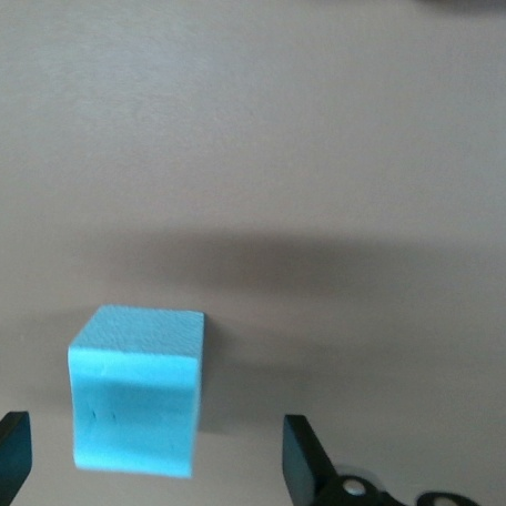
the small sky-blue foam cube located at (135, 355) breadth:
6.1 cm.
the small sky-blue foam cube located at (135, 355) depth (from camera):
19.9 cm.
